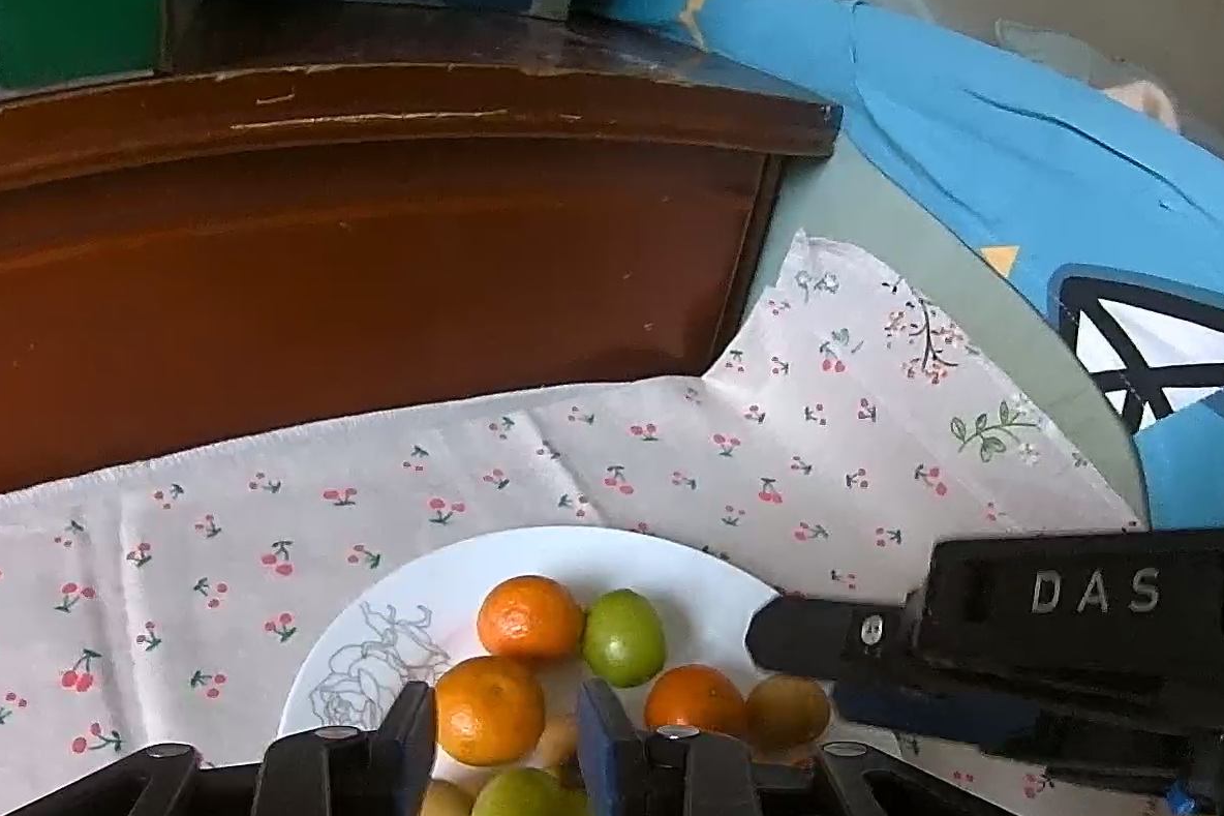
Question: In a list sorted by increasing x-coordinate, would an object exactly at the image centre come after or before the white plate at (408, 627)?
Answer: after

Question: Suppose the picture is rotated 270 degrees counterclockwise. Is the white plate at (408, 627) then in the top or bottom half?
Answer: top

